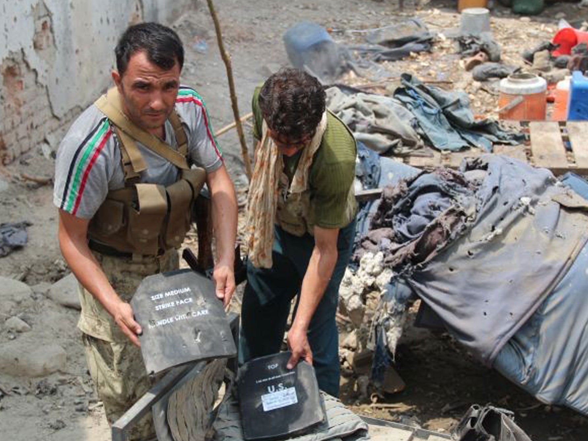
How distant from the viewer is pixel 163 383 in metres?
3.06

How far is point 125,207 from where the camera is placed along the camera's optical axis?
3.13m

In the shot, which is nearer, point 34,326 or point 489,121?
point 34,326

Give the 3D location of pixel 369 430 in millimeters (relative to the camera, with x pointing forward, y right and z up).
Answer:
(3477, 286, -796)

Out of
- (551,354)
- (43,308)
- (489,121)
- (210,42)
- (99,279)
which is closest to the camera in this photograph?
(99,279)

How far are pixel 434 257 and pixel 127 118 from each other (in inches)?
77.5

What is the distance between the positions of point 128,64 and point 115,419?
1379mm

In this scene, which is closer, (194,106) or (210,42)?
(194,106)

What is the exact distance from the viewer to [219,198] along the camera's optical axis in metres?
3.38

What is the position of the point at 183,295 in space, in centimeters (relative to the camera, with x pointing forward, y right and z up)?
(307, -37, -25)

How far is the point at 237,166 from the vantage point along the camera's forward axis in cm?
757

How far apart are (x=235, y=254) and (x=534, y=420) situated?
2098 mm

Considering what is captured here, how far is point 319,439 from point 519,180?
6.60 ft

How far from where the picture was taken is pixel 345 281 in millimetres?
4845

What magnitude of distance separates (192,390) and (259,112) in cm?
115

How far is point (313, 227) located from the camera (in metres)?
3.71

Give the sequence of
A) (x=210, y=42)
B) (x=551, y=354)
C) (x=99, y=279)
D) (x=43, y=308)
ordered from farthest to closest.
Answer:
(x=210, y=42), (x=43, y=308), (x=551, y=354), (x=99, y=279)

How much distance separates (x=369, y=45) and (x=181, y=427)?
8358 mm

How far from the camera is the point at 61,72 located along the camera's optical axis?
741 cm

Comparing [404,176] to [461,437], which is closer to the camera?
[461,437]

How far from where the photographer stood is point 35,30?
6934mm

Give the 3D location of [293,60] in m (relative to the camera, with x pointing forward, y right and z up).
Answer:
(10.10, -0.01, 1.75)

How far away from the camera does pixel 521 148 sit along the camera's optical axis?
6.88 metres
